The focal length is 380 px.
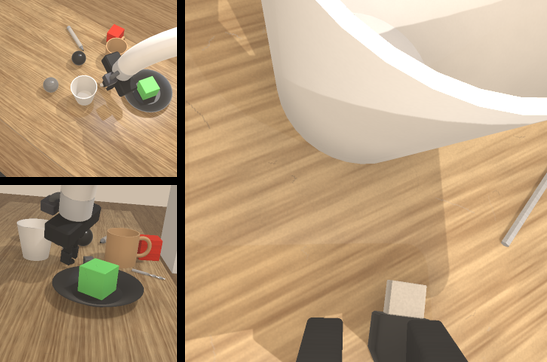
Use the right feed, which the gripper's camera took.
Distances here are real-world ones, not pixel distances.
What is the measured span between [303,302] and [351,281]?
0.018 m

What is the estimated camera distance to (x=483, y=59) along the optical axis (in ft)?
0.421

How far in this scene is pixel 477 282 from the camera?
147 millimetres

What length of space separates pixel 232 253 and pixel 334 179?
43 millimetres

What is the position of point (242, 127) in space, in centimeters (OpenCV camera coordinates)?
(-4.3, -1.8, 13.2)

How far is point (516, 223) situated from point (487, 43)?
7.1cm

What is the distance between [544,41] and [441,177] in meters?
0.062

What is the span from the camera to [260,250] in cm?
12.5

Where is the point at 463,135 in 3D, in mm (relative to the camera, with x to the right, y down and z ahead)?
(20, -9, 80)

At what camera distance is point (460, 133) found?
0.077 metres

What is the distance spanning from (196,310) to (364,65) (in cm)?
9.6

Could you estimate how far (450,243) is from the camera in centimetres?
14.7

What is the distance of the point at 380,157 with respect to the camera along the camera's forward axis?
120 millimetres

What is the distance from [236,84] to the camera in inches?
5.28

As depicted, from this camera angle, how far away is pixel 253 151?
13.1 centimetres

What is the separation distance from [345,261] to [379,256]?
13mm

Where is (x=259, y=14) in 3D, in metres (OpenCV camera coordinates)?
(-0.040, -0.062, 0.142)

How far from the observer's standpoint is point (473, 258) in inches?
5.86
